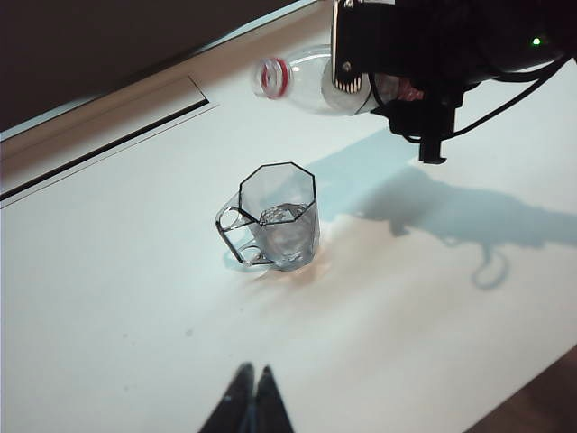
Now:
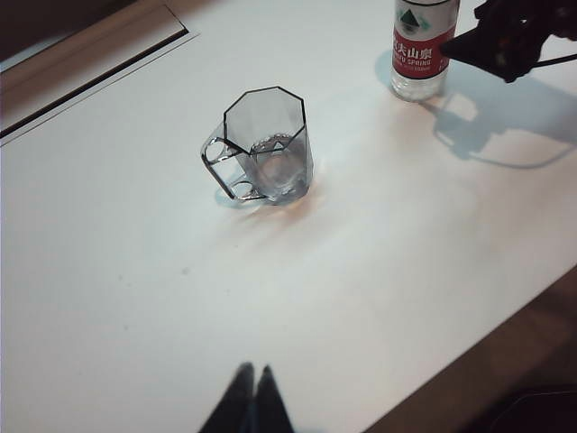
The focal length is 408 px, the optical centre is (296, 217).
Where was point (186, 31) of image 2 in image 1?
[206, 101]
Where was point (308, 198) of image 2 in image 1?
[315, 265]
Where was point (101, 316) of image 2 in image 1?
[103, 375]
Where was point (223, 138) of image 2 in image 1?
[237, 207]
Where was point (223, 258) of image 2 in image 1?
[228, 321]
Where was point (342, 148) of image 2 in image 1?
[347, 218]
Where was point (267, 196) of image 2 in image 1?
[274, 261]
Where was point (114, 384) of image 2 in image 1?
out of view
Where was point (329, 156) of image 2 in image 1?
[335, 225]
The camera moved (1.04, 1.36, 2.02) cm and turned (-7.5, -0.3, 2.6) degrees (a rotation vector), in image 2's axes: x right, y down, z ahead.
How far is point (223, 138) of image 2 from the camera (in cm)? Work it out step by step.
Same point in image 1: (237, 207)
Lens distortion: small
Corrected for the turn = (237, 207) rotated by (7.5, 0.3, -2.6) degrees = (237, 156)
Shift in y = 156 - 138 = 18 px
Pixels from centre = 156 - 217 = -61 px
Depth = (focal length * move down - pixels from centre * move ahead) / shift = (408 * 1.36 - (-61) * 2.02) / 18 = (554.88 - (-123.22)) / 18 = 678.1 / 18 = 37.7 cm
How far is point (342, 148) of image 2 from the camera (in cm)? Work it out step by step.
Same point in image 1: (347, 218)
Lens distortion: small
Corrected for the turn = (347, 218) rotated by (7.5, 0.3, -2.6) degrees = (348, 162)
Shift in y = 162 - 148 = 14 px
Pixels from centre = 162 - 217 = -55 px
Depth = (focal length * move down - pixels from centre * move ahead) / shift = (408 * 1.36 - (-55) * 2.02) / 14 = (554.88 - (-111.1)) / 14 = 665.98 / 14 = 47.6 cm
